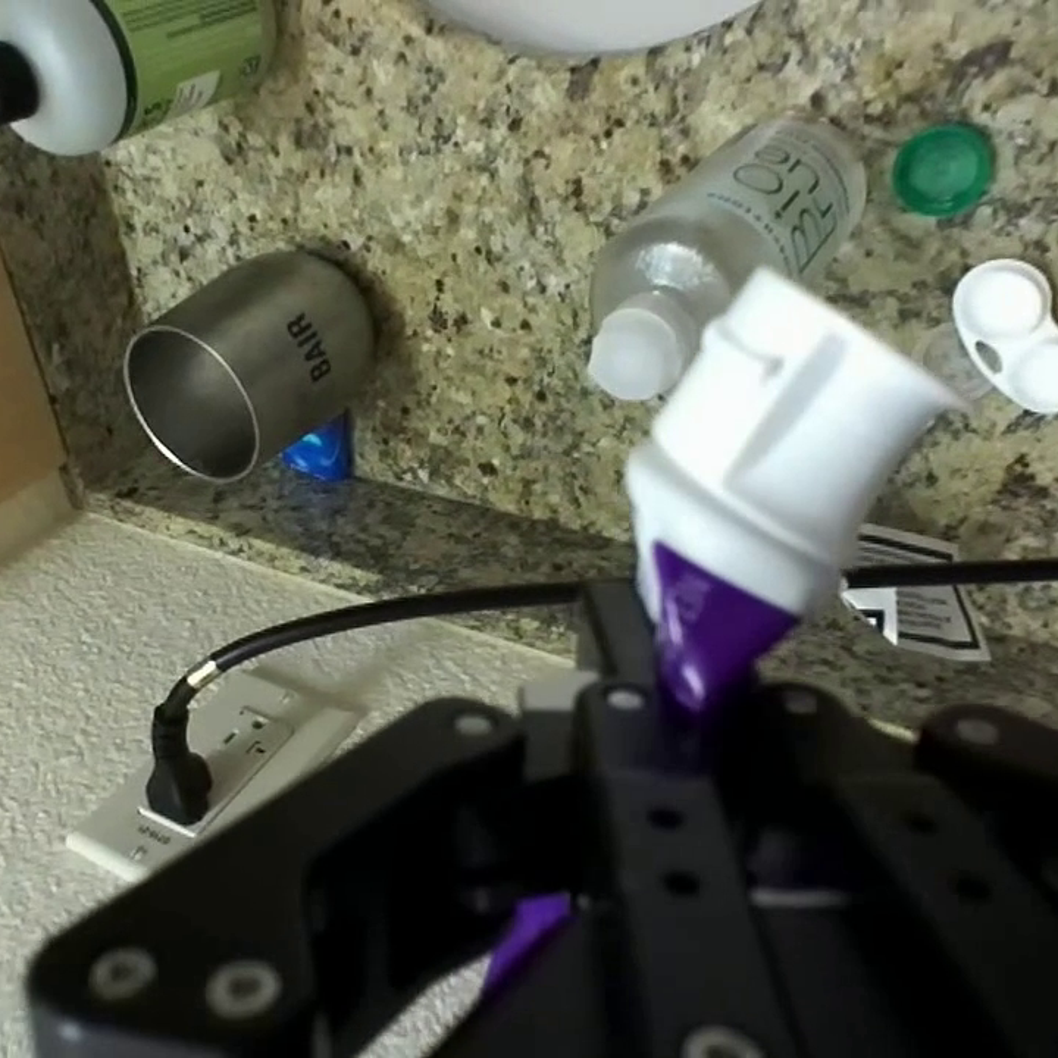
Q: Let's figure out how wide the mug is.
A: 8.1 centimeters
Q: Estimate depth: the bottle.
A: 31.9 centimeters
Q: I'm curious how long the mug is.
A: 12.4 centimeters
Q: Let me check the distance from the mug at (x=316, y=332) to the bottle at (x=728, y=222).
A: 23.3 centimeters
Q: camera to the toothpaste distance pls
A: 12.3 centimeters
